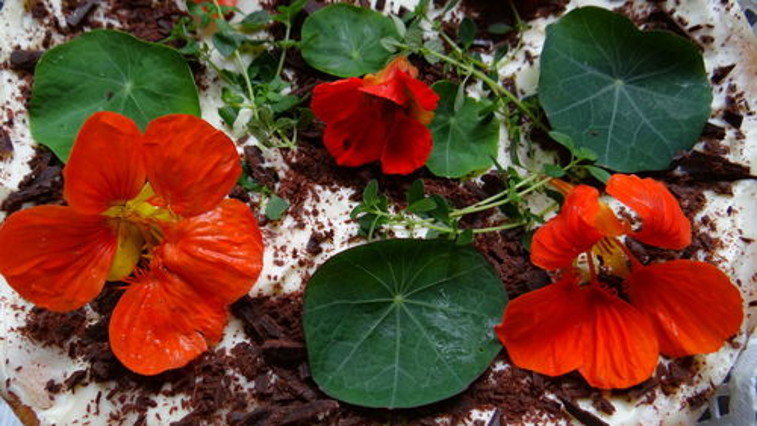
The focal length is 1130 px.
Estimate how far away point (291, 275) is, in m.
0.259
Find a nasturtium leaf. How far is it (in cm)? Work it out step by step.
Location: (401, 322)
Edge pixels: (308, 344), (506, 296)
Size in the image = √((506 − 308)² + (344 − 296)²) = 204 px
True size ≈ 4.6 cm
Depth = focal length × true size ÷ size in the image = 1130 × 4.6 ÷ 204 = 25.5 cm
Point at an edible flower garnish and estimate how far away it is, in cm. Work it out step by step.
Location: (616, 290)
Edge pixels: (498, 329), (713, 266)
Size in the image = √((713 − 498)² + (329 − 266)²) = 224 px
True size ≈ 5.0 cm
Depth = focal length × true size ÷ size in the image = 1130 × 5.0 ÷ 224 = 25.2 cm
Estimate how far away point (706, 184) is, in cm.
27.6
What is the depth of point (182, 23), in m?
0.271
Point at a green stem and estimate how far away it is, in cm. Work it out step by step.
Location: (485, 81)
Edge pixels: (398, 44), (545, 126)
Size in the image = √((545 − 398)² + (126 − 44)²) = 168 px
True size ≈ 4.1 cm
Depth = focal length × true size ÷ size in the image = 1130 × 4.1 ÷ 168 = 27.6 cm
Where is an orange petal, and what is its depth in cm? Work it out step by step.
Location: (688, 305)
Edge pixels: (629, 276), (738, 331)
Size in the image = √((738 − 629)² + (331 − 276)²) = 122 px
True size ≈ 2.7 cm
Depth = focal length × true size ÷ size in the image = 1130 × 2.7 ÷ 122 = 25.0 cm
